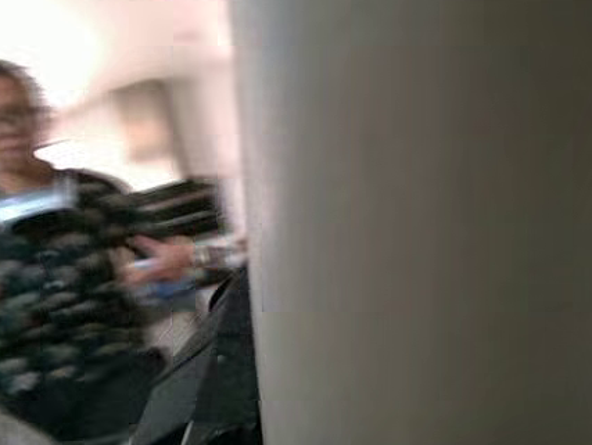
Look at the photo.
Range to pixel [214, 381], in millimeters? 67 millimeters.
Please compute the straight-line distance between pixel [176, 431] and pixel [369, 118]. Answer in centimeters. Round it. 4 centimeters.
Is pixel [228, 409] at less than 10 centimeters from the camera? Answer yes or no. Yes.
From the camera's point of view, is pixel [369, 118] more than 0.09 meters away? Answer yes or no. No.
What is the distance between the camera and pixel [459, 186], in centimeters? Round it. 4 centimeters.
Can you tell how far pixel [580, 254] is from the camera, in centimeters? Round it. 5 centimeters.
